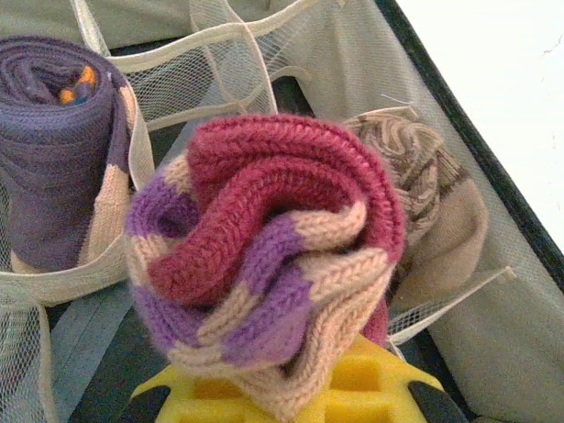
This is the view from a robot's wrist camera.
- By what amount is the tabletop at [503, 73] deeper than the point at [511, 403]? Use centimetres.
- 13.4 cm
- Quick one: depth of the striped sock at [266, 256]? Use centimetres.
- 5.4 cm
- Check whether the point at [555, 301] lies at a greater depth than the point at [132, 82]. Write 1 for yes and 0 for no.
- 0
